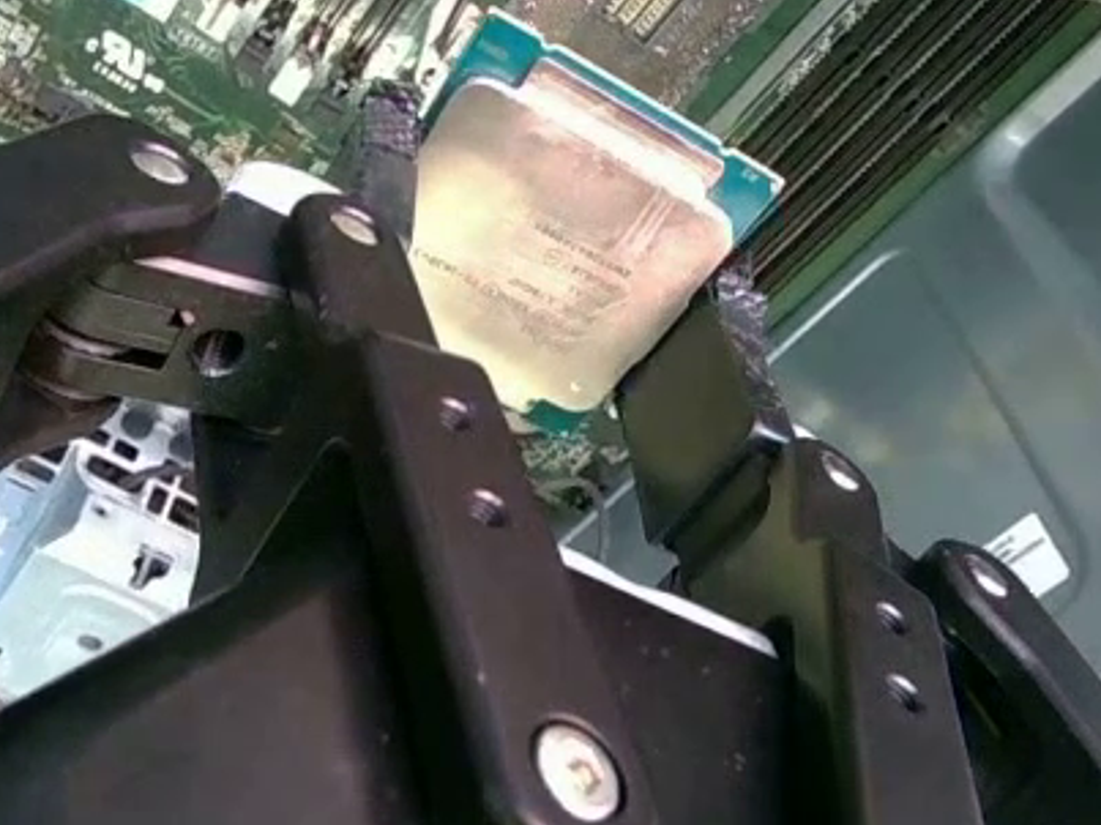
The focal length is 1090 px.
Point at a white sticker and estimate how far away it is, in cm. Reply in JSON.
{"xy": [1023, 536], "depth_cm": 20.2}
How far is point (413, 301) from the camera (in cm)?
10.4
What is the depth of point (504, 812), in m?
0.06
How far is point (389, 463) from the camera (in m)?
0.08
